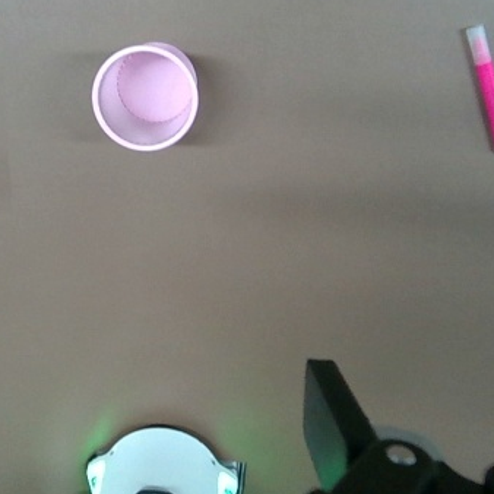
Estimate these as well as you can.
How far should the fingers shift up or down, in the wrist frame, to be in line with the pink cup near (143, 98)? Answer: Up by 10.8 cm.
